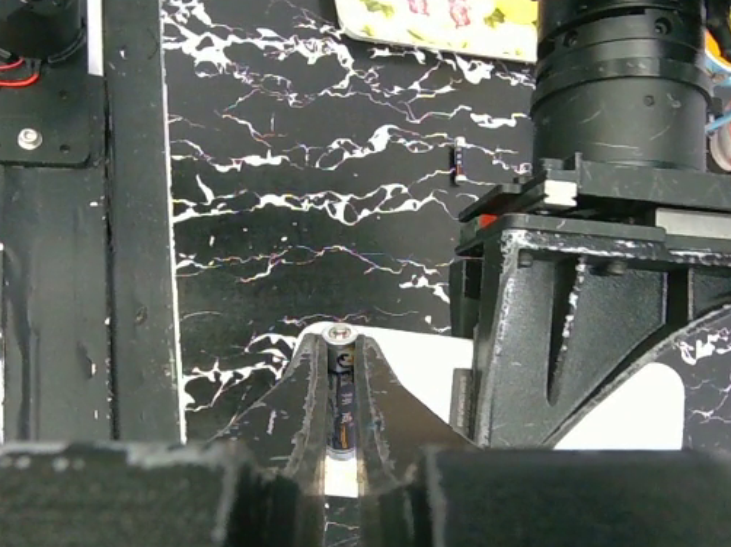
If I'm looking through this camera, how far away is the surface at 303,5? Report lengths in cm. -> 48.9
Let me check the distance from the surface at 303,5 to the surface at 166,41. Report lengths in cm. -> 12.7
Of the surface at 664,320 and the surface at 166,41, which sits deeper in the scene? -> surface at 166,41
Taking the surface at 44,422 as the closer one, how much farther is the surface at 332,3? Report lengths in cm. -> 16.7
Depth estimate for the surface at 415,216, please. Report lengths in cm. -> 48.4
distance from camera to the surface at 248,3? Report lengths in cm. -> 46.6
